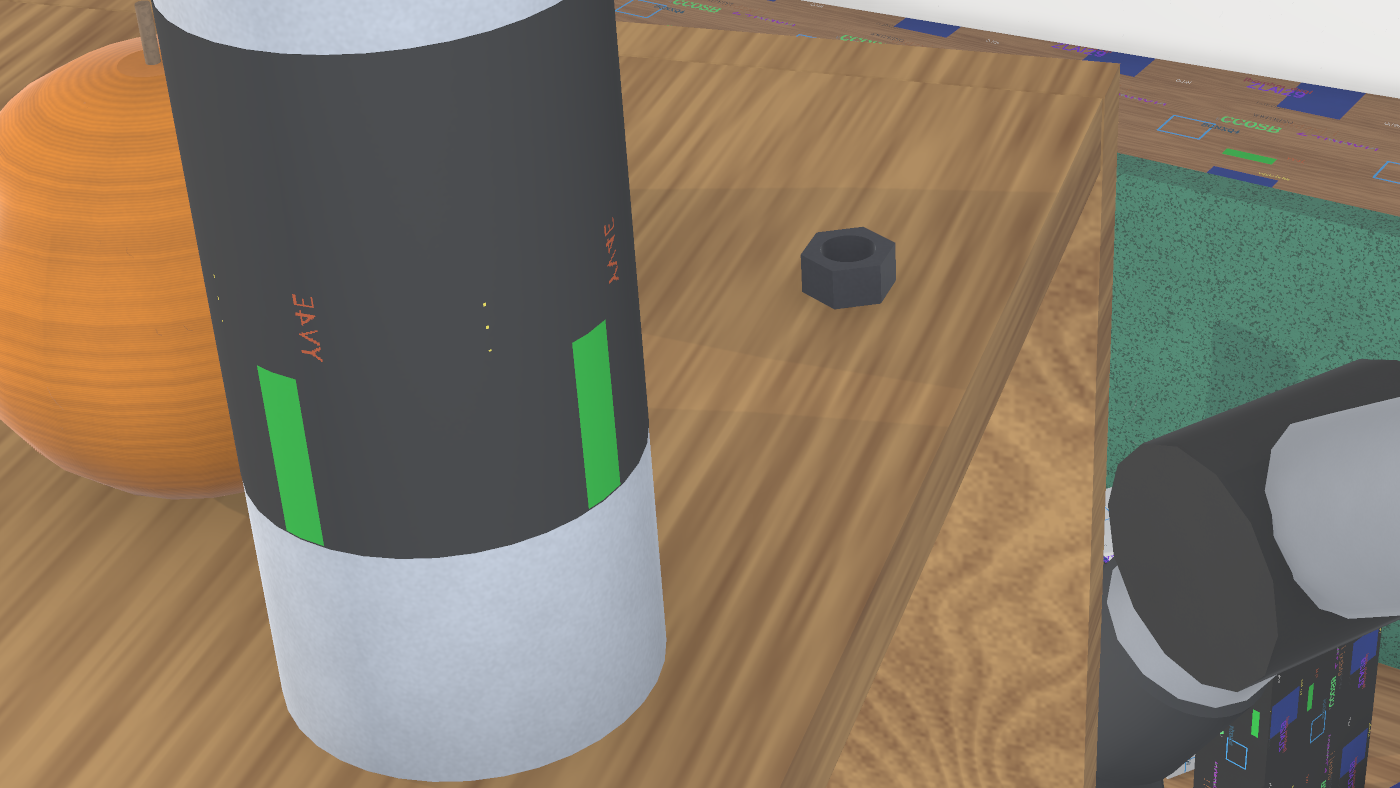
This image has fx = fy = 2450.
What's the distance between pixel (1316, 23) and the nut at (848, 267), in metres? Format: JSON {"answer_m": 3.442}
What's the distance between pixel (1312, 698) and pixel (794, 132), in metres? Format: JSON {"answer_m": 0.649}
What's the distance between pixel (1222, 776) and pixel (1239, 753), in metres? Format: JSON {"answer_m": 0.020}
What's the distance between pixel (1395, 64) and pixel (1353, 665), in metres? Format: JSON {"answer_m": 2.768}
